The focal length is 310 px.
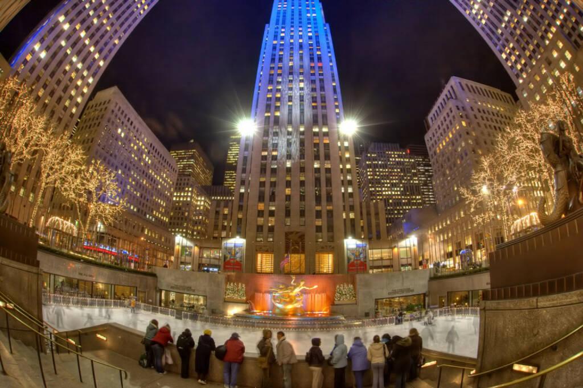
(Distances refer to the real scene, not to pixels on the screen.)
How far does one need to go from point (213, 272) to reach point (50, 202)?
52614 mm

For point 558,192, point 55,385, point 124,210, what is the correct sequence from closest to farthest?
point 55,385 < point 558,192 < point 124,210

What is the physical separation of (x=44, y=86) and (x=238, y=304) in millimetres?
59800

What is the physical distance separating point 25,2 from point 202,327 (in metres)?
26.2

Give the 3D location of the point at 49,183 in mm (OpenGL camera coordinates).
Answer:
(-39677, 1725, -51156)

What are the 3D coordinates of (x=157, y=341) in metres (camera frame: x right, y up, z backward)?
(-4.29, -4.70, -9.98)

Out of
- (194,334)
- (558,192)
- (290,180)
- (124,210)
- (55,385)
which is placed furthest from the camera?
(124,210)

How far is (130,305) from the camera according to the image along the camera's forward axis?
2339 cm

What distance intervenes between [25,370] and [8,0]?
68.9 ft

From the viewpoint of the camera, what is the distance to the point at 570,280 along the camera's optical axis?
802 cm

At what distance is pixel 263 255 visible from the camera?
2207 inches

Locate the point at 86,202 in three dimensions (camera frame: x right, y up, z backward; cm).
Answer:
(-4264, -172, -6506)

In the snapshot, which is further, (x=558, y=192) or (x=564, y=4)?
(x=564, y=4)

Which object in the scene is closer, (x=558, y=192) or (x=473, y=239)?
(x=558, y=192)

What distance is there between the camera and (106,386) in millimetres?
8195

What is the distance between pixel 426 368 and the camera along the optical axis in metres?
10.6

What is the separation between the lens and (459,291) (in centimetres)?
3919

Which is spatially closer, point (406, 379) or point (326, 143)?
point (406, 379)

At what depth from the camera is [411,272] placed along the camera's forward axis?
139 ft

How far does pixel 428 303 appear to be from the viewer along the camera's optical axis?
42.7 m

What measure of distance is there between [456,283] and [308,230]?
25329 mm

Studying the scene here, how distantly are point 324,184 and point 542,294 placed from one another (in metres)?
53.1

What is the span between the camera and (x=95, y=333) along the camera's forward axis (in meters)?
12.6
